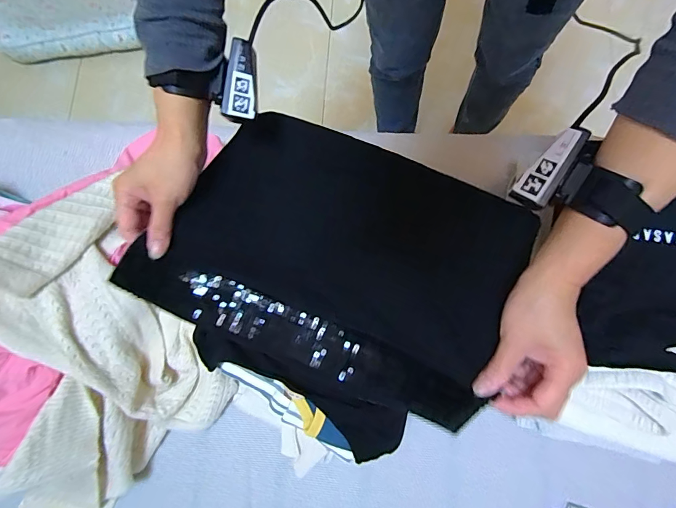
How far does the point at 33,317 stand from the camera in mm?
462

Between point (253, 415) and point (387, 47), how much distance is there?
2.080ft

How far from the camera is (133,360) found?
1.653 feet

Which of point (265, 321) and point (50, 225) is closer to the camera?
point (265, 321)

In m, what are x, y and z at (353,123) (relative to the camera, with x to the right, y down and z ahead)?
(0.045, -0.388, 1.180)

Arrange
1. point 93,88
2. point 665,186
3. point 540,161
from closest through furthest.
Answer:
1. point 665,186
2. point 540,161
3. point 93,88

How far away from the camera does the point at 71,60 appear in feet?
4.179

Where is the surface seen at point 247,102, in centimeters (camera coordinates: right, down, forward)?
(-8.6, -14.3, 37.4)

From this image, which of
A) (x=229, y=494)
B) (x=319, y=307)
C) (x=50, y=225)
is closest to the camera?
(x=319, y=307)

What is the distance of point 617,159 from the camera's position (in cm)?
30.2

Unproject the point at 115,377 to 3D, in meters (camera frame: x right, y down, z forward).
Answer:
(-0.273, 0.152, 0.486)

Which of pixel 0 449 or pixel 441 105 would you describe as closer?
pixel 0 449

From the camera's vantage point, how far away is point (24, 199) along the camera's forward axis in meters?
0.662

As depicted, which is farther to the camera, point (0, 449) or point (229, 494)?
point (229, 494)

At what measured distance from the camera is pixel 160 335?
0.524 meters

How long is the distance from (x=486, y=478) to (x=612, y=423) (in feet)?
0.544

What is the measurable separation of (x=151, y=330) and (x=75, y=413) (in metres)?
0.120

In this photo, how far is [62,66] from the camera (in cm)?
128.4

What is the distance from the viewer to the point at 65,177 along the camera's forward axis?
67.8 centimetres

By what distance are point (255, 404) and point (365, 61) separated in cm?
105.9

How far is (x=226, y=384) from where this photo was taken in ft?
1.765

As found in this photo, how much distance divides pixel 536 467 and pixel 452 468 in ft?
0.345

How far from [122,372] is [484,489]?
482 millimetres
